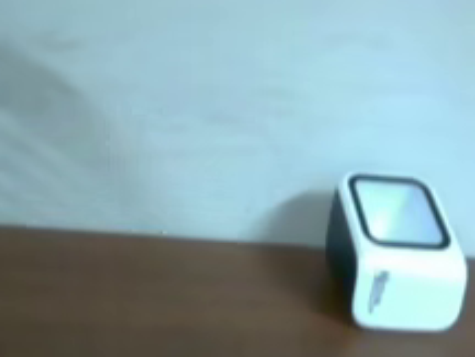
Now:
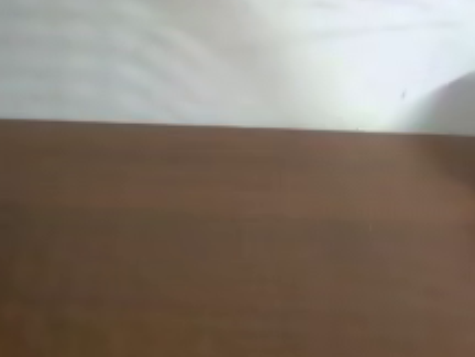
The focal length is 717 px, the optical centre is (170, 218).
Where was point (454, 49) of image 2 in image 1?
[290, 171]
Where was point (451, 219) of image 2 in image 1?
[282, 329]
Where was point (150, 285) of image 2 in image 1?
out of view
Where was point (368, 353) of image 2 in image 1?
out of view
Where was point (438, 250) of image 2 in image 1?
out of view
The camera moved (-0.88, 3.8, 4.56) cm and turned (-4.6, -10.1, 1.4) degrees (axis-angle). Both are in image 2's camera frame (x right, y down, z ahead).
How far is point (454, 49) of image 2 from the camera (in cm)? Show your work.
Match in image 1: (290, 171)
Lens distortion: small
Without the rotation = (290, 171) rotated by (4.6, 10.1, -1.4) degrees = (425, 104)
Parallax in y = 104 - 49 = 55 px
Pixels from centre = 104 - 218 = -114 px
Depth = (focal length × move down - pixels from centre × move ahead) / parallax = (717 × 3.8 - (-114) × 4.56) / 55 = (2724.6 - (-519.84)) / 55 = 3244.44 / 55 = 59.0 cm
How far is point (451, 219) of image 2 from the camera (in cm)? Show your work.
Match in image 1: (282, 329)
Lens distortion: small
Without the rotation = (282, 329) rotated by (4.6, 10.1, -1.4) degrees = (417, 270)
Parallax in y = 270 - 219 = 51 px
Pixels from centre = 270 - 218 = 52 px
Depth = (focal length × move down - pixels from centre × move ahead) / parallax = (717 × 3.8 - 52 × 4.56) / 51 = (2724.6 - 237.12) / 51 = 2487.48 / 51 = 48.8 cm
